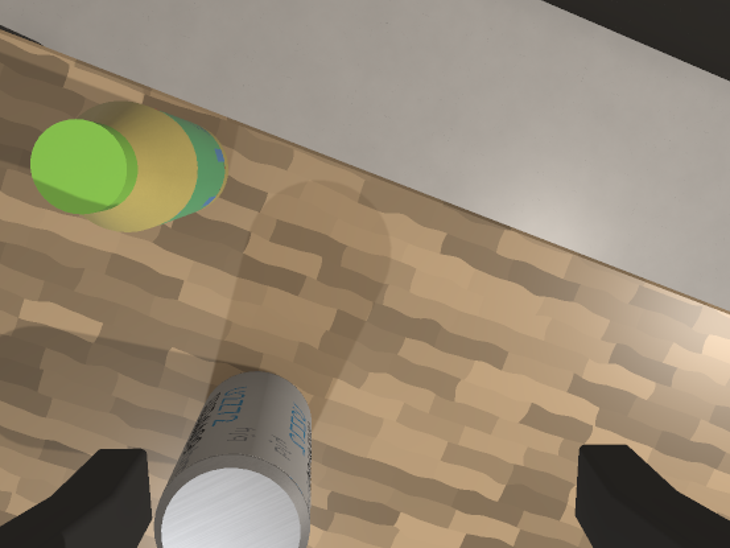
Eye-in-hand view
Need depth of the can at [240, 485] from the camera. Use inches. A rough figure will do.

11 inches.

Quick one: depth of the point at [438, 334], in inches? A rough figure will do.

16 inches.

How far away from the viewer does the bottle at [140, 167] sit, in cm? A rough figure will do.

23 centimeters.

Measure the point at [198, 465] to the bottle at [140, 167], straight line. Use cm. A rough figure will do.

13 centimeters.

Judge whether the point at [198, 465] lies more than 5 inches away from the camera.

Yes.

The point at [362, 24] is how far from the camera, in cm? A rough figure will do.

97 centimeters.

